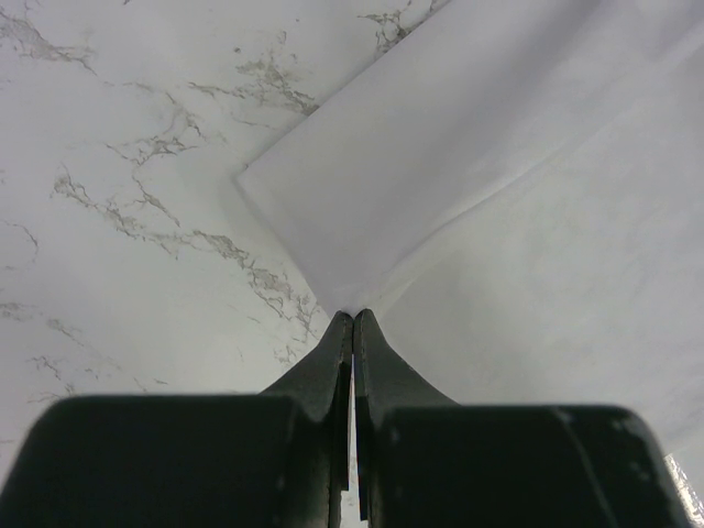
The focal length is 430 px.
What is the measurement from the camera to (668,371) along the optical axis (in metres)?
0.269

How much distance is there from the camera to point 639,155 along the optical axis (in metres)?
0.245

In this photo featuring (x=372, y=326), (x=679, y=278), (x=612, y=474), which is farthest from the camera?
(x=679, y=278)

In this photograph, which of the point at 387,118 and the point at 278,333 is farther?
the point at 278,333

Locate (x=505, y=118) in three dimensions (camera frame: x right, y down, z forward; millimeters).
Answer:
(81, -81, 235)

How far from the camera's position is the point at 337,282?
25.6 cm

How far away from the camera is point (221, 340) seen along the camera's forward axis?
26.6cm

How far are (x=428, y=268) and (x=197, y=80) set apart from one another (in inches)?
6.64

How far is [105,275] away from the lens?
258 millimetres

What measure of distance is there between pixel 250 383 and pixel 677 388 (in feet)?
0.889

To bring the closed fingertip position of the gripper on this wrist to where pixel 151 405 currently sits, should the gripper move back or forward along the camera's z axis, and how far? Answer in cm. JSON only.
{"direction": "back", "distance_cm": 11.5}

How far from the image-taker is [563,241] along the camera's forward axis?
0.254 meters

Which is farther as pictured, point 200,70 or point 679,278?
point 679,278

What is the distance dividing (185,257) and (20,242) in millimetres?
99

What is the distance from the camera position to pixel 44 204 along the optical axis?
0.821ft

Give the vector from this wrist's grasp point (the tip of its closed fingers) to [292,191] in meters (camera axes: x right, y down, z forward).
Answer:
(-0.036, -0.061, 0.098)

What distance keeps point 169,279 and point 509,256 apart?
20.4 cm

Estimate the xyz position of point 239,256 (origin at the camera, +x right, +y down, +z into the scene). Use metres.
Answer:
(-0.071, -0.005, 0.256)

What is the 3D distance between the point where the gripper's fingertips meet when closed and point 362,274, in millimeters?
106

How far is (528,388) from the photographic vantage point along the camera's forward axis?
0.271 m

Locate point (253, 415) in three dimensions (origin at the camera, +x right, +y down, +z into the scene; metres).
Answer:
(-0.008, 0.012, 0.033)

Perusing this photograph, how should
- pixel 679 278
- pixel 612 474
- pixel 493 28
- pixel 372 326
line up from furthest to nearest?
1. pixel 679 278
2. pixel 493 28
3. pixel 372 326
4. pixel 612 474

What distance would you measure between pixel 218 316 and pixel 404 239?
0.400 feet

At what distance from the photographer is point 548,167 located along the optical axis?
245mm

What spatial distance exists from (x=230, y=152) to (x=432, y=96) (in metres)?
0.117

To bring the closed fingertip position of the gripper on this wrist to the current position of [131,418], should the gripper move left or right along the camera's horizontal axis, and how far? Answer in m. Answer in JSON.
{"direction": "left", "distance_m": 0.016}

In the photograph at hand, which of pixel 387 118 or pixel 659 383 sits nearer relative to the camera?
pixel 387 118
